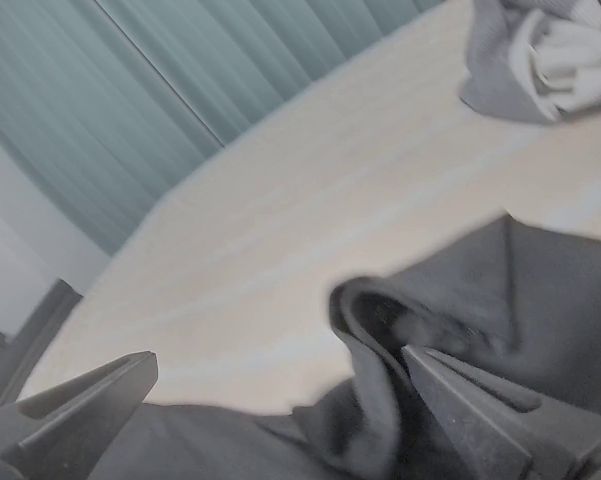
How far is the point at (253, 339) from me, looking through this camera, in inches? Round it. 7
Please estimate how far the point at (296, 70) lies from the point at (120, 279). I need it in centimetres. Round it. 114
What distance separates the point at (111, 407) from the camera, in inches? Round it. 2
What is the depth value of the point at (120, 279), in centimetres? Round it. 61
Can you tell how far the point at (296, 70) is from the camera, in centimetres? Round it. 112
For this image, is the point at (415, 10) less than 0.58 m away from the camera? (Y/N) N
